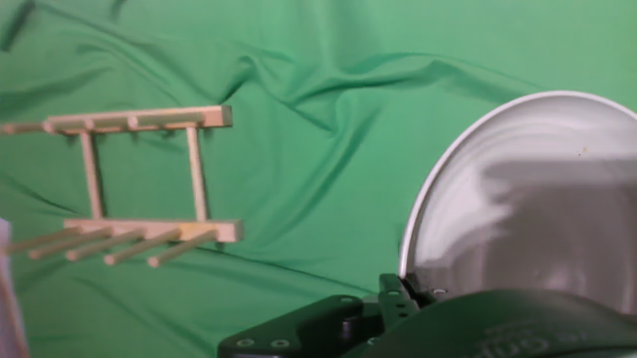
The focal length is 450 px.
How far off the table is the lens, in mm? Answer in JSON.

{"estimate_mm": 396}

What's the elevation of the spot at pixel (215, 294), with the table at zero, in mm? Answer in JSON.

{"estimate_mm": 0}

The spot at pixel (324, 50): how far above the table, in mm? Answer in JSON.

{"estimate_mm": 29}

